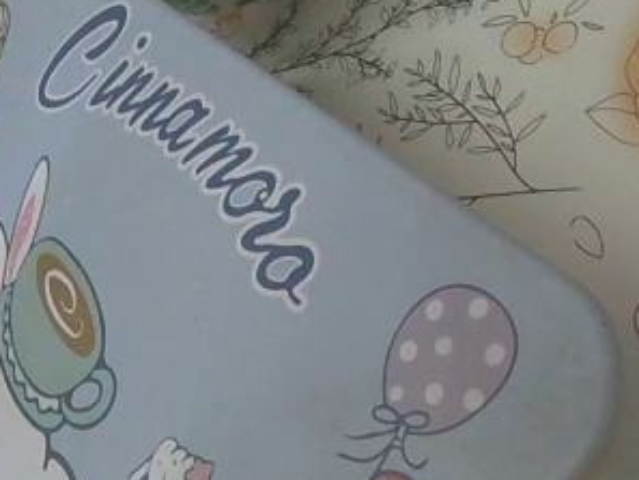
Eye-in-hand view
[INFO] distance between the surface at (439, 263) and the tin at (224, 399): 0.034 m
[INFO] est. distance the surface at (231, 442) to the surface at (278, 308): 0.018 m
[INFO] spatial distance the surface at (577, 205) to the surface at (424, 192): 0.082 m
